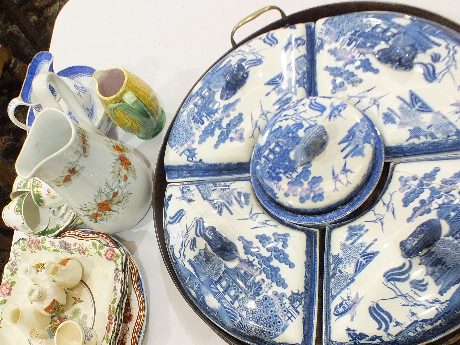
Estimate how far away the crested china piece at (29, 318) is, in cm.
81.9
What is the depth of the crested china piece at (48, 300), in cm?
81.7
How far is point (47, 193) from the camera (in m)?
0.89
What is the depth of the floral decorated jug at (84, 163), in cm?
72.7
